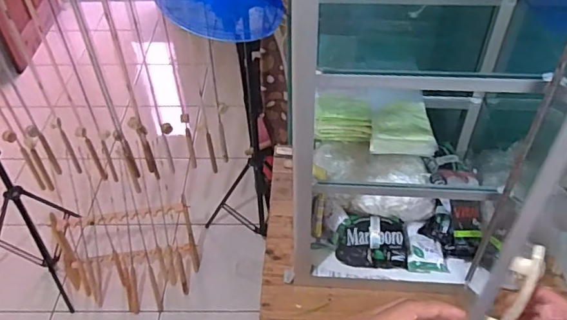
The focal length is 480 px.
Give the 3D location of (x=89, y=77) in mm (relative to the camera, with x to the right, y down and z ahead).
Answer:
(-534, -228, 1315)

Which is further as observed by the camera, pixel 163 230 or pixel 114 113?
pixel 163 230

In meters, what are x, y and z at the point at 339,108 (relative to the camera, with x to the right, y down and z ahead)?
(0.101, -0.092, 0.856)

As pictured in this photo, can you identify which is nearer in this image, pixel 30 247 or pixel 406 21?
pixel 406 21

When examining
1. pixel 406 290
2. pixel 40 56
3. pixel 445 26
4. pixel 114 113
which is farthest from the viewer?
pixel 114 113

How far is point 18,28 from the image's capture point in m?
1.169

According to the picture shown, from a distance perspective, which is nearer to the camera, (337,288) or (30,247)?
(337,288)

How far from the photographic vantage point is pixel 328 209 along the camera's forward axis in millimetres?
888

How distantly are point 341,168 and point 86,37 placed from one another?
770mm

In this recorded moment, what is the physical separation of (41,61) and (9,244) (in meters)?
0.861

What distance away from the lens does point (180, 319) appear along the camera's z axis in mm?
1709

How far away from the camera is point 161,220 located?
1.683 meters

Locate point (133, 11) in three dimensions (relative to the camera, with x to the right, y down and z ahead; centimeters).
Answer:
(-37.4, -36.9, 119.3)

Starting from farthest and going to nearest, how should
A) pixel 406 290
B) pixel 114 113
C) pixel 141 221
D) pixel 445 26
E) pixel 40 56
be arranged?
pixel 141 221 > pixel 114 113 > pixel 40 56 > pixel 445 26 > pixel 406 290

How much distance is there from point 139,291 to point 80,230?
304mm

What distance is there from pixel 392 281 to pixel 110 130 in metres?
0.969

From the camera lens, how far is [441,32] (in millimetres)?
1069

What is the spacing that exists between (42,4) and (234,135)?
989 millimetres

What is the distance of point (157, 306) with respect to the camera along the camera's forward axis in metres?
1.736

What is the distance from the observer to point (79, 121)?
1.396 meters

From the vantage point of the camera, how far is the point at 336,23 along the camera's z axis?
97.2 centimetres

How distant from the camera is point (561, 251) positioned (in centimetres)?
87.8

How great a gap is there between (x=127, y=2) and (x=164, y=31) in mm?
125
